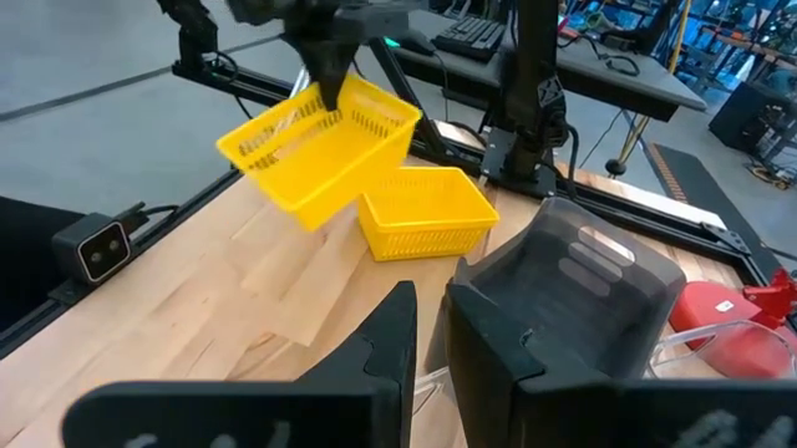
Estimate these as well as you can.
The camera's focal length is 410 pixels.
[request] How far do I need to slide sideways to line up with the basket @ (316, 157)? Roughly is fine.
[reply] 0.09 meters left
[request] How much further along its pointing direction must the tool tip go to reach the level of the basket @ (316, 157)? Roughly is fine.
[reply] 0.31 meters
